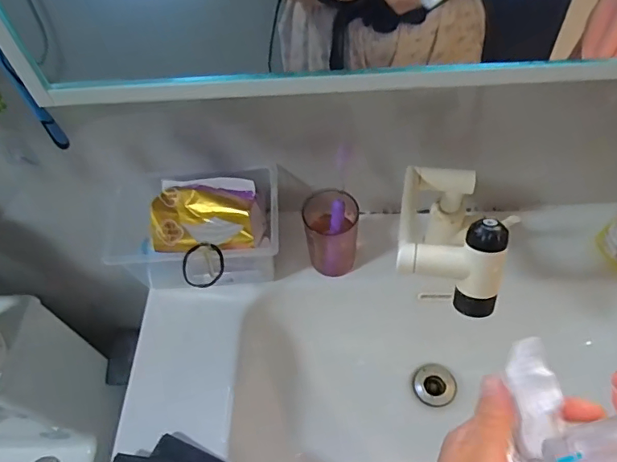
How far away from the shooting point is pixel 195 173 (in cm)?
66.2

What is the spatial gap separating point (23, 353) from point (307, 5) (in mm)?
738

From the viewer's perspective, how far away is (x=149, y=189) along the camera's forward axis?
25.70 inches

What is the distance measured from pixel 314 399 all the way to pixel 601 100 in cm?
55.7

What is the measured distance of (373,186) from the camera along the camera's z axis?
27.38 inches

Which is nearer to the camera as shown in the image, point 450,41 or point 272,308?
point 272,308

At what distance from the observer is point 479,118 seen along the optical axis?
679 mm

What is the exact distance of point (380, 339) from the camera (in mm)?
720

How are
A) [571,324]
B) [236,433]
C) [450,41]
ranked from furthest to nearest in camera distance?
[450,41] → [571,324] → [236,433]

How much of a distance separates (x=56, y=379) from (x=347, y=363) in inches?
21.06

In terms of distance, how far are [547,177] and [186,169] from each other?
50.5cm

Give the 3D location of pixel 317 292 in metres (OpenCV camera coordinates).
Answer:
(0.013, 0.094, 0.717)

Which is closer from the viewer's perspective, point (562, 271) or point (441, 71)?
point (441, 71)

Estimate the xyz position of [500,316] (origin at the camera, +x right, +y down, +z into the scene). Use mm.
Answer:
(273, 122, 681)

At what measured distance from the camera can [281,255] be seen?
2.151ft

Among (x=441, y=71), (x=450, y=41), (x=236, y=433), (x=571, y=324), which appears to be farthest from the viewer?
(x=450, y=41)

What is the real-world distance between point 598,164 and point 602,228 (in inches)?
3.47

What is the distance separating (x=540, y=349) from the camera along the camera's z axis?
0.266 m

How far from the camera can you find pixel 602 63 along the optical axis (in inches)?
14.50

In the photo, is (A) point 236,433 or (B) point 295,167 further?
(B) point 295,167

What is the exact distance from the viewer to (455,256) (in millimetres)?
404

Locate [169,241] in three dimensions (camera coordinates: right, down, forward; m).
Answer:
(-0.167, 0.014, 0.581)

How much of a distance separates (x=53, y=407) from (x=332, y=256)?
61.8 cm
